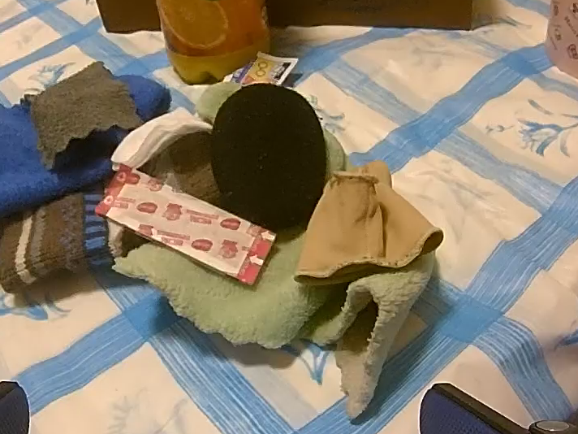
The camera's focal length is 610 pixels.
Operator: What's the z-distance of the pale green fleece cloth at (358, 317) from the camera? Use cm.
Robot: 27.2 cm.
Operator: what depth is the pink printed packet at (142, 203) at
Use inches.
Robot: 12.2 in.
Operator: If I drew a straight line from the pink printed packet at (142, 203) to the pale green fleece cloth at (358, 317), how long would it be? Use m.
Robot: Somewhere around 0.122 m.
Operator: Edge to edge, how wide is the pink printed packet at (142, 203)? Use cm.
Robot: Looks like 2.8 cm.
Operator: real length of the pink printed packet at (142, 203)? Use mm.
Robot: My estimate is 90 mm.
